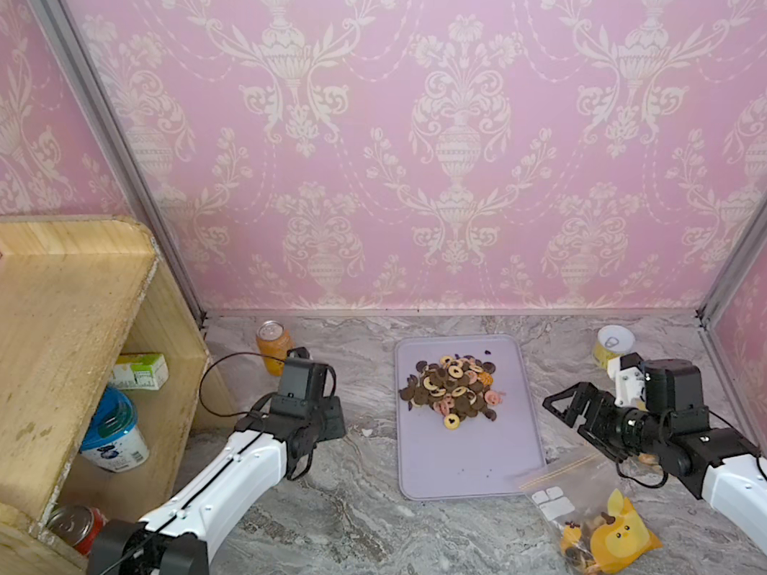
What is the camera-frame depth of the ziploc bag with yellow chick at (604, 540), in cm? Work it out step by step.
Physical span ≈ 14.7 cm
Edges: (567, 565), (642, 515)
Span in the image = sqrt((642 - 567)^2 + (565 - 515)^2) = 90 px
Focal length ≈ 530 px
Depth = focal length * physical span / span in the image = 530 * 14.7 / 90 = 86.6 cm
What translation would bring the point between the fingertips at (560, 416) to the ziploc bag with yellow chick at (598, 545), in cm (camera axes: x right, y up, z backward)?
5.9, -20.3, 0.2
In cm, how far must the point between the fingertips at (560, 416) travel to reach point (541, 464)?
16.5
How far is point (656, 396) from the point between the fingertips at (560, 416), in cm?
19.4
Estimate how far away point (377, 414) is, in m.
1.060
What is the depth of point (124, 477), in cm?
74.0
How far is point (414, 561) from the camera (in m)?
0.877
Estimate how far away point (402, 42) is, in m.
0.824
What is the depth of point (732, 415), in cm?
106.5
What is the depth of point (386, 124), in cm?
92.4
